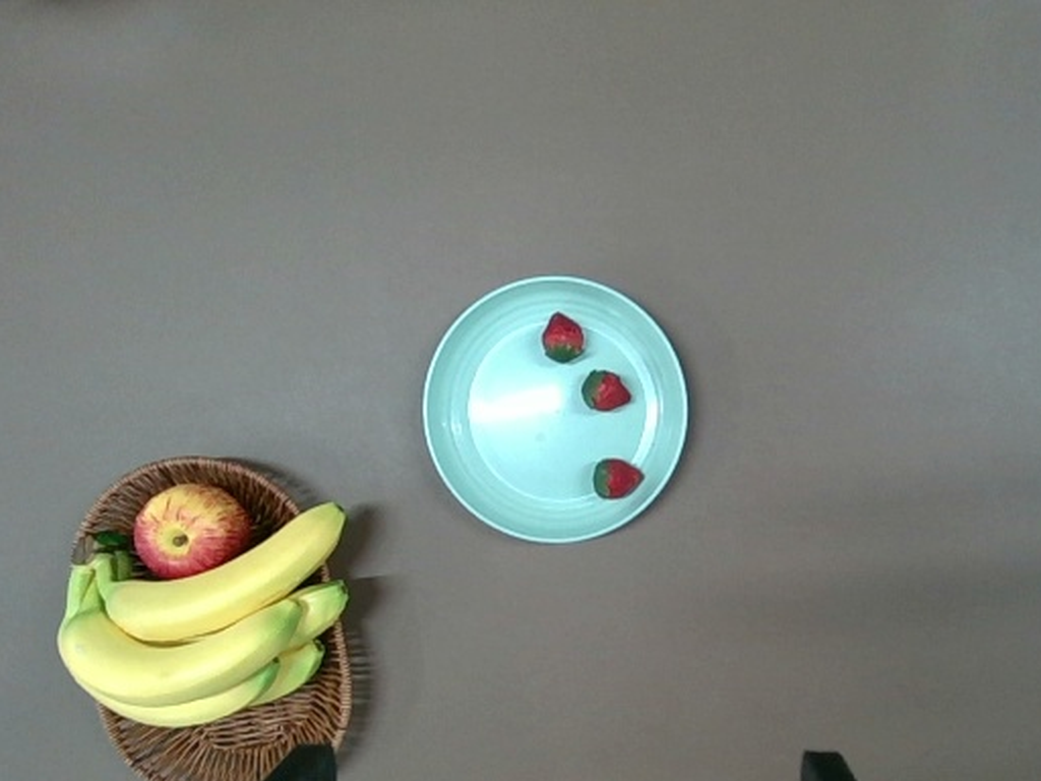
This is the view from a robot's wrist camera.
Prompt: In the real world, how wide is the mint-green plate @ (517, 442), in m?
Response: 0.197 metres.

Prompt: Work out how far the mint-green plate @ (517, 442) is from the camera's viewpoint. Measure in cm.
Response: 61.0 centimetres.

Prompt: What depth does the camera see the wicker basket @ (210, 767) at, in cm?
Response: 62.7 centimetres.

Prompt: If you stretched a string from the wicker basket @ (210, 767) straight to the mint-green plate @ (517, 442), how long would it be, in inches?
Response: 14.2 inches.

